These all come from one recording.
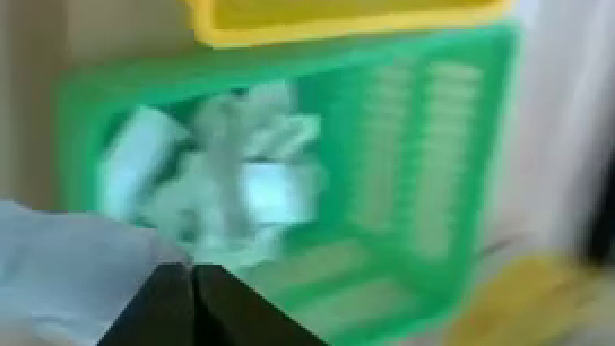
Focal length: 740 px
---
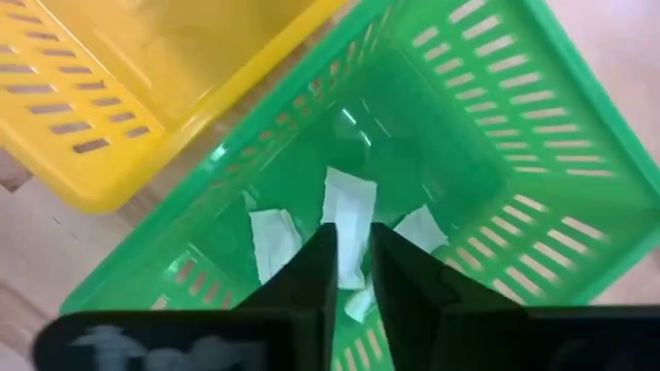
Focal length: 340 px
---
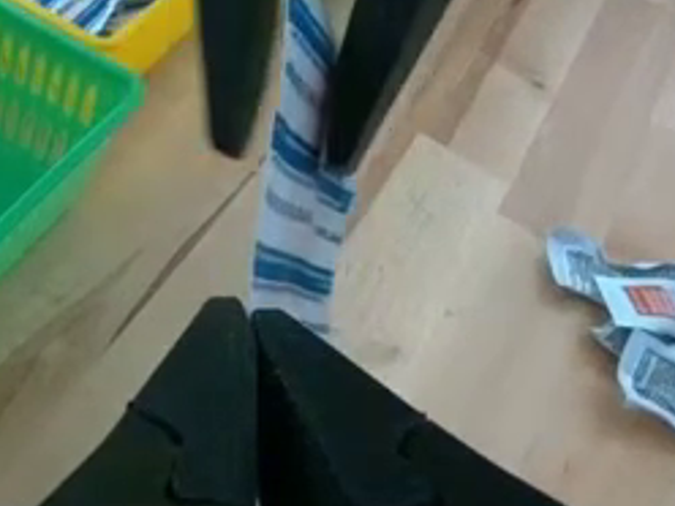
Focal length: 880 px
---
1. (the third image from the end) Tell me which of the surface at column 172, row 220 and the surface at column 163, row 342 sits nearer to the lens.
surface at column 163, row 342
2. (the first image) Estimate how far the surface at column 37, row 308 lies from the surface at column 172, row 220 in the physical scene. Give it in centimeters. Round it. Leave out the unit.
15
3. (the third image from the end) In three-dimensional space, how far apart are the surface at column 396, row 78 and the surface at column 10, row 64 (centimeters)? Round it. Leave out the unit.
14
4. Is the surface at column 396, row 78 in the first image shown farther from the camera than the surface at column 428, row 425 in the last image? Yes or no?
yes
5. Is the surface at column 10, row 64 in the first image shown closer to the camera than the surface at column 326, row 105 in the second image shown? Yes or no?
no
